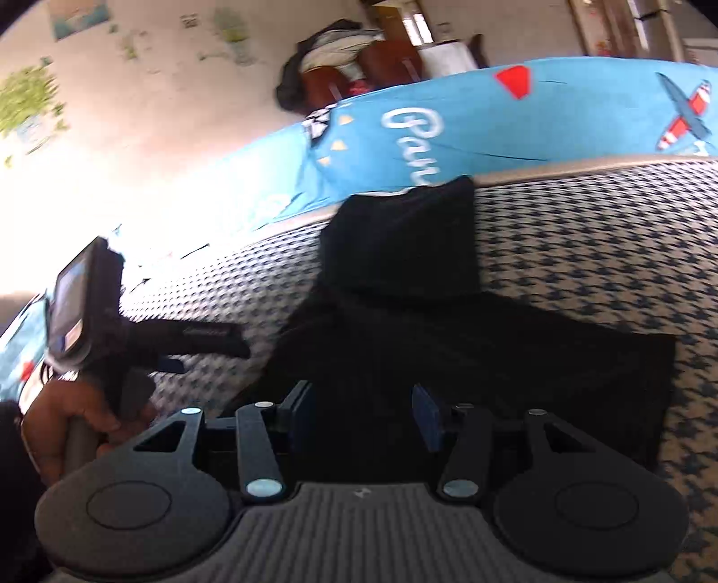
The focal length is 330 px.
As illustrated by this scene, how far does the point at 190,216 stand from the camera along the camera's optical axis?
2.158ft

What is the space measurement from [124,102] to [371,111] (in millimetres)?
1249

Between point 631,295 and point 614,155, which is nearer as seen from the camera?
point 631,295

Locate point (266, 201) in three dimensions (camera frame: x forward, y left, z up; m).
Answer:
(0.579, 0.175, 0.204)

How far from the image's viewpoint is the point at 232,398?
278 mm

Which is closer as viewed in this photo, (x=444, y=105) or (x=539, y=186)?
(x=539, y=186)

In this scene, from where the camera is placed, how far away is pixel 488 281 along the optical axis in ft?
0.891

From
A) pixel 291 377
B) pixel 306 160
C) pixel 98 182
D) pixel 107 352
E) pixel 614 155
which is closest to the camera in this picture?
pixel 107 352

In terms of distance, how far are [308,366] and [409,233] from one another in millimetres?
162

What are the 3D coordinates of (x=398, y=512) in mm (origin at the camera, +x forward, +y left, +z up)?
(50, -6, -35)

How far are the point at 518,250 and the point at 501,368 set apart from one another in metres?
0.144

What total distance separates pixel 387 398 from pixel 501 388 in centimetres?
7.1

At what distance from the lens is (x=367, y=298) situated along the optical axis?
0.928 ft

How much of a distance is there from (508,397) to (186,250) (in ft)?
2.451

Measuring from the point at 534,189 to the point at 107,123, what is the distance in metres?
1.474

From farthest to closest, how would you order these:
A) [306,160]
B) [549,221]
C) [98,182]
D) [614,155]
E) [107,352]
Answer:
[98,182] > [306,160] > [614,155] > [549,221] > [107,352]

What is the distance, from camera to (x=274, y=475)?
6.0 cm

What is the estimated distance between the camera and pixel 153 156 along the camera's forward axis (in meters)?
1.099

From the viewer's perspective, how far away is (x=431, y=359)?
8.58 inches

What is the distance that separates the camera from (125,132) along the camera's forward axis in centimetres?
96.6

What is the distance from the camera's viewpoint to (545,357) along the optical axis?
0.623 ft

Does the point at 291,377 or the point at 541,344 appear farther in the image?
the point at 291,377

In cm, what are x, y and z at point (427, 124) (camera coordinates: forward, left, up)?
(43.5, -9.8, 27.8)
